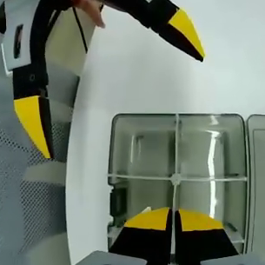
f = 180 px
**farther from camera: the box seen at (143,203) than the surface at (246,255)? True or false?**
true

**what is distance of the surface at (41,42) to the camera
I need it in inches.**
~4.4 in

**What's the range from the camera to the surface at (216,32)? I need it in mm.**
~208 mm

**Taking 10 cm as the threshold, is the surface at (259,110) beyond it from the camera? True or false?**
true

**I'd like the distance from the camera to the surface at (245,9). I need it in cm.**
~20.5 cm

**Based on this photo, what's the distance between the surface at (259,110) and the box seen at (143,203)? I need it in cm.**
~16.6 cm

